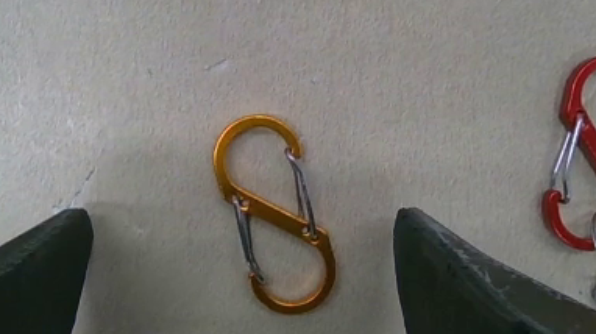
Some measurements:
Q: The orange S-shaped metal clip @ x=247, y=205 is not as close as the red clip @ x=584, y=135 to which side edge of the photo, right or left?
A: Right.
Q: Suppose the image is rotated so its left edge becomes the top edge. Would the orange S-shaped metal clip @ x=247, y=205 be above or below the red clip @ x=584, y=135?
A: Above.
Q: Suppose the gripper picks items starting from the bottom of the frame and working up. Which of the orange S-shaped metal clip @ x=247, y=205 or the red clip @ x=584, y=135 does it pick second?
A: The red clip.
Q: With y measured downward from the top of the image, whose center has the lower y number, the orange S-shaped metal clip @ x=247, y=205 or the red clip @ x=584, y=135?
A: The red clip.
